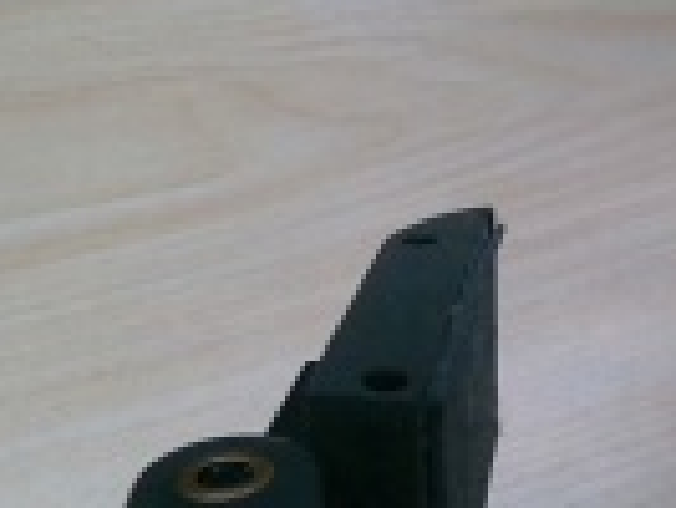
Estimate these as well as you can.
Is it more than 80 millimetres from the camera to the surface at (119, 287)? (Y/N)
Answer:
Y.
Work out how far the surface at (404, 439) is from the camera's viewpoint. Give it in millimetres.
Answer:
Approximately 80 millimetres.
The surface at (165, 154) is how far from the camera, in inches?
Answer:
Approximately 8.2 inches.
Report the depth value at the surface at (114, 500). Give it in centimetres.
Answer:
Approximately 16.4 centimetres.
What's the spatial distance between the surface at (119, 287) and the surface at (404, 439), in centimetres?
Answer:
Approximately 11.7 centimetres.
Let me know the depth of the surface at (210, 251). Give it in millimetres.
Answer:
Approximately 193 millimetres.
